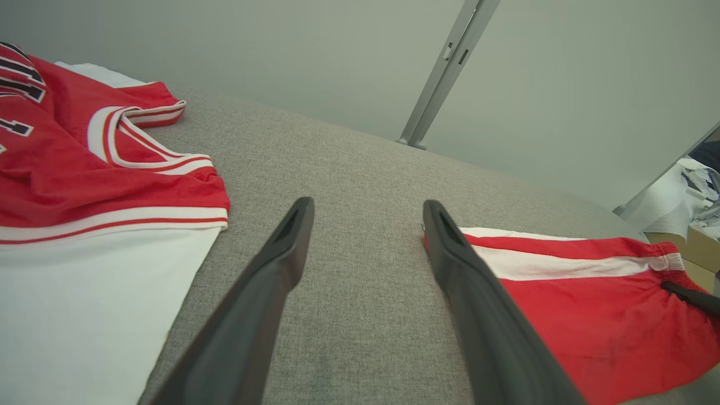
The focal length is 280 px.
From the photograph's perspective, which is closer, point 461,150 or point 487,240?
point 487,240

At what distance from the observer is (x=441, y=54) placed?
1.947 ft

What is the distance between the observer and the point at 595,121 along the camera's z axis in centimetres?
73.2

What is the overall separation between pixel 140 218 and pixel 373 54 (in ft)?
1.741

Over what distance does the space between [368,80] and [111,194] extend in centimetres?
53.7

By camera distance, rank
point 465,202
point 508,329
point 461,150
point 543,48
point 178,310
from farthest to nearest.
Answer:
point 461,150 → point 543,48 → point 465,202 → point 178,310 → point 508,329

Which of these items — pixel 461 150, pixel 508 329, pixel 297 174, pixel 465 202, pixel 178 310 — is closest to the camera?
pixel 508 329

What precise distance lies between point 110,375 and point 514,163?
0.933 meters

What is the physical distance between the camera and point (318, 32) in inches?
20.05

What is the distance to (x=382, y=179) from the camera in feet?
1.000

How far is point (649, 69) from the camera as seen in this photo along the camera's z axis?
0.643 metres

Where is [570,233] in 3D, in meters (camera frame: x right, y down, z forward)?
(0.291, 0.051, 0.366)

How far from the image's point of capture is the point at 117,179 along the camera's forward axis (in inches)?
6.55

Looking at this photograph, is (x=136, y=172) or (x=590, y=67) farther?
(x=590, y=67)

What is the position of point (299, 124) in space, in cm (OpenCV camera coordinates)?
(-7.4, -8.9, 33.9)

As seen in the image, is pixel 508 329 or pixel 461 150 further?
pixel 461 150

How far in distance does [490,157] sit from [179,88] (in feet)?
2.549

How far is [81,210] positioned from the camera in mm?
153

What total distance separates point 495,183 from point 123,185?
0.425m

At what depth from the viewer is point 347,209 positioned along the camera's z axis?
24.7 centimetres

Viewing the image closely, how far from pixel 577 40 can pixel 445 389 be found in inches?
30.94

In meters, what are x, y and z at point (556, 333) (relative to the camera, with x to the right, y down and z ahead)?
(0.161, 0.113, 0.215)

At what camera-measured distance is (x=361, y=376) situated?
15.4 centimetres
